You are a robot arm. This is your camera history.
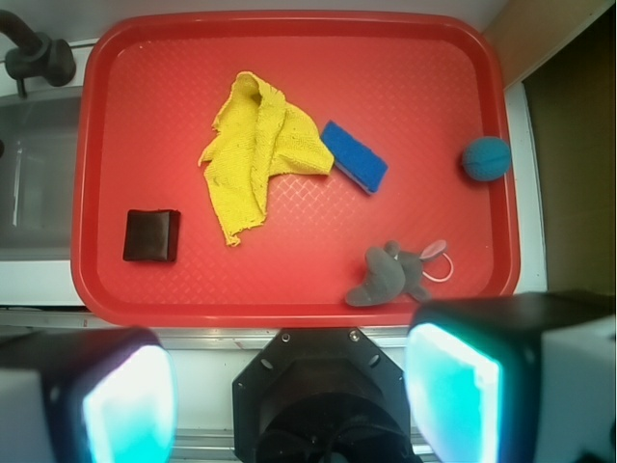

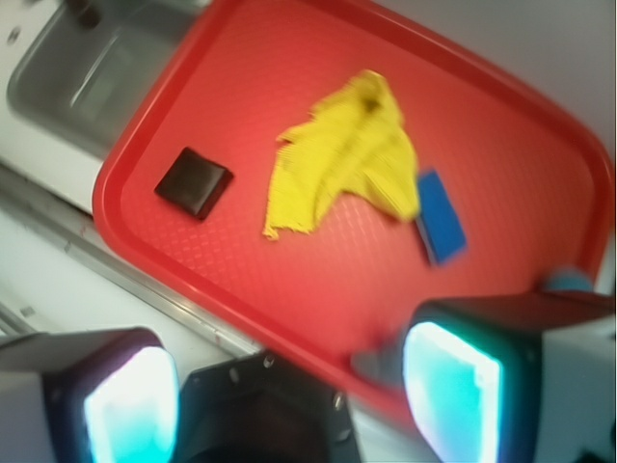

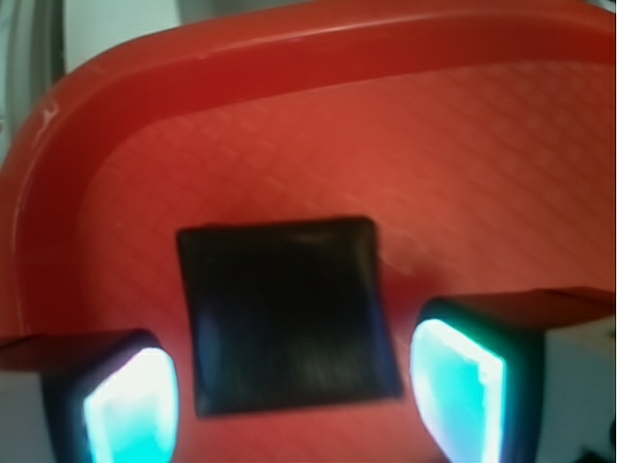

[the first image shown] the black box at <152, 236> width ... 0.044m.
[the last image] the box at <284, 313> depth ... 0.066m.
